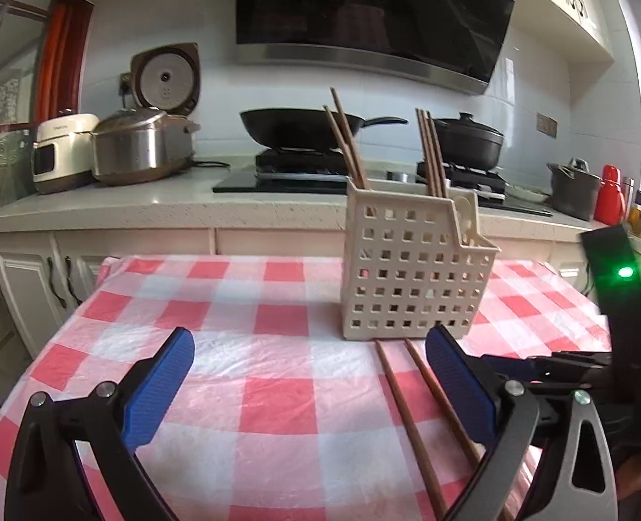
Question: Give me the depth of the wok @ column 297, row 128.
Answer: 56.0 cm

Question: What's the additional depth of point column 419, row 152 compared with point column 395, row 482?
Answer: 85.2 cm

Question: Distance from camera to the lidded black pot @ column 467, row 141: does it exceed 90 cm? (yes/no)
Answer: No

